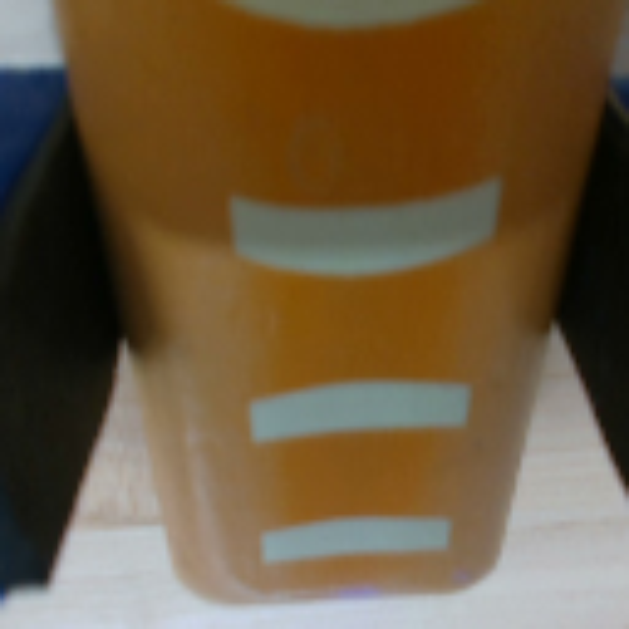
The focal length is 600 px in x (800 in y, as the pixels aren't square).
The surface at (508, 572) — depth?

I'd say 12.6 cm.

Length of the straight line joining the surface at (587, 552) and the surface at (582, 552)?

Close to 0.1 cm.

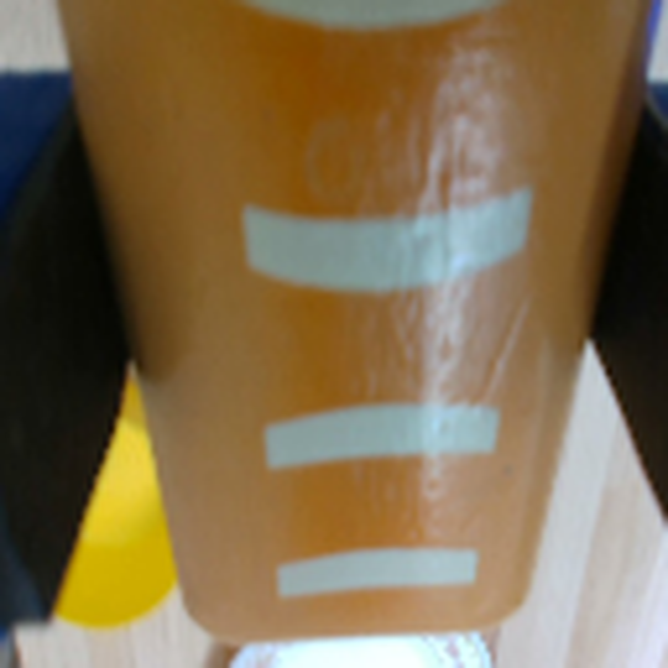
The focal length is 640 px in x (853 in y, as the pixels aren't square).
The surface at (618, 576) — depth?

I'd say 55.0 cm.

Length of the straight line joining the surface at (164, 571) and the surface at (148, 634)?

Close to 10.5 cm.

